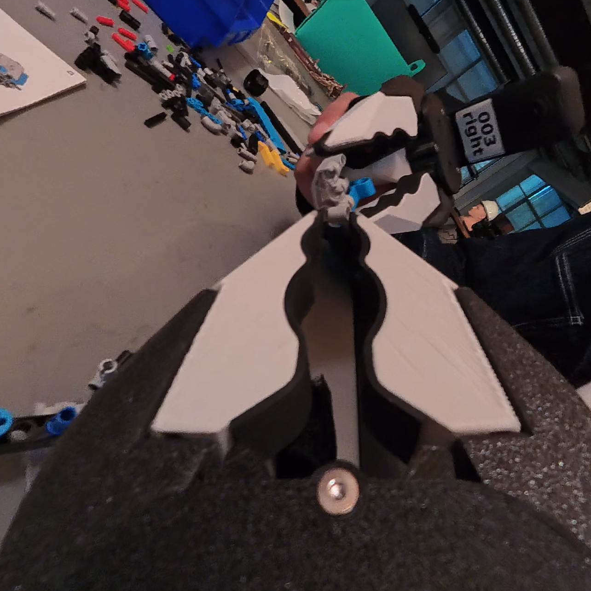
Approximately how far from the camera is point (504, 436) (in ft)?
0.20

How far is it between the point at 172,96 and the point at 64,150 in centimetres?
15.2

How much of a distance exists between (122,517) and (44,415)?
3.39 inches

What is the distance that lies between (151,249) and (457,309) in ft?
0.61

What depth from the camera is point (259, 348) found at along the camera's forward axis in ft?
0.27

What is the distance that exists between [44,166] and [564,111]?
0.29m

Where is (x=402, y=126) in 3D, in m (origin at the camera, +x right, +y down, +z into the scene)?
(0.062, -0.097, 0.196)

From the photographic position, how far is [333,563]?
0.05 m

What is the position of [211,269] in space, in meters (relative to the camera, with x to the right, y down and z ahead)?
(-0.053, -0.019, 0.255)

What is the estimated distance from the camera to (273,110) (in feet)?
1.83

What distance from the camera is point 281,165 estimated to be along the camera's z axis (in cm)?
43.2

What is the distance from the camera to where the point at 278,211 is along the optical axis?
14.87 inches

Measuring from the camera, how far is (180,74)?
356 millimetres

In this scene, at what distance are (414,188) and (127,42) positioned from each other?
29.0cm

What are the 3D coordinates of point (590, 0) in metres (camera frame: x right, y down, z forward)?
(2.522, -2.514, 2.574)

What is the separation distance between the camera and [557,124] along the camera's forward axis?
19.8cm

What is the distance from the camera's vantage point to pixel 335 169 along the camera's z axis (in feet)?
0.47

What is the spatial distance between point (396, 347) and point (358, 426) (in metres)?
0.23
